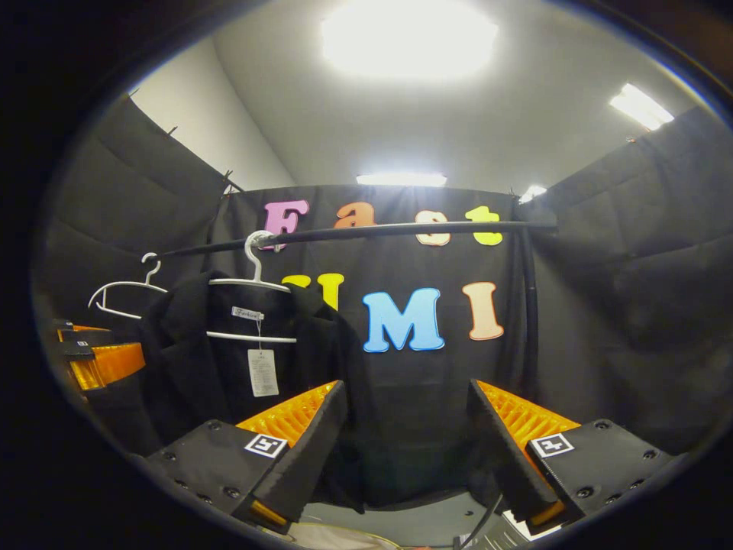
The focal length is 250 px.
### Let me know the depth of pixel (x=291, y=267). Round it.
About 1.2 metres.

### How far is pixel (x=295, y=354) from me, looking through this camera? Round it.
About 0.4 metres.

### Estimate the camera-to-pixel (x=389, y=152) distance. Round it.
About 2.6 metres.

